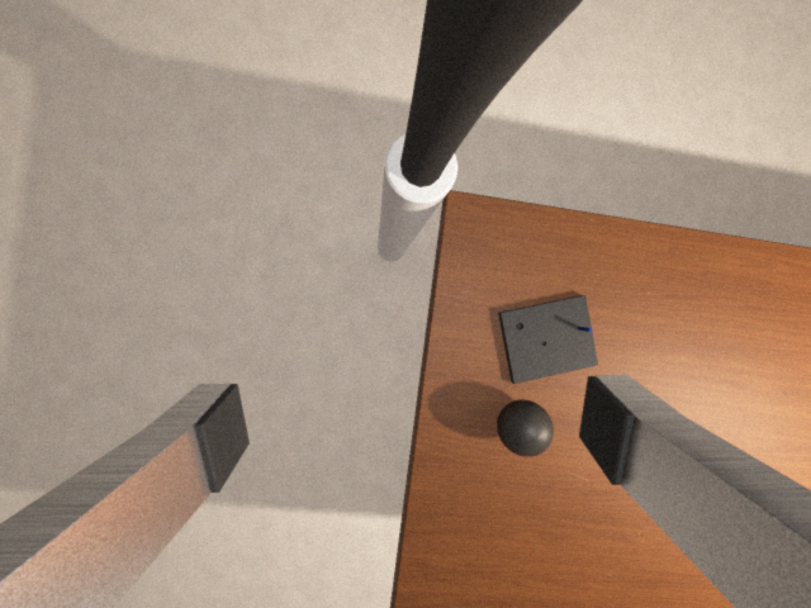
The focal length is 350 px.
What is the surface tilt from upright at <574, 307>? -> 90 deg
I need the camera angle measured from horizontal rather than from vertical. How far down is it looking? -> 85 deg
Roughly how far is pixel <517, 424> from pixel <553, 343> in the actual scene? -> 0.120 metres
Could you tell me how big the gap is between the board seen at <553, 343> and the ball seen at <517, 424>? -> 0.020 metres
